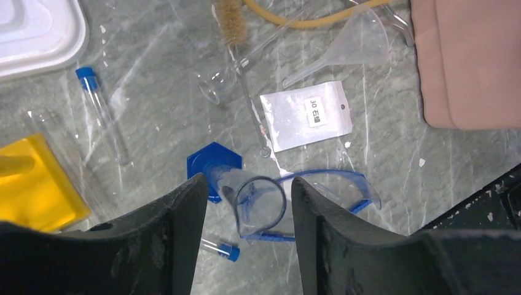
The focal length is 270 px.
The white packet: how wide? 5.7cm.
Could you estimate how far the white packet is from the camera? 27.6cm.
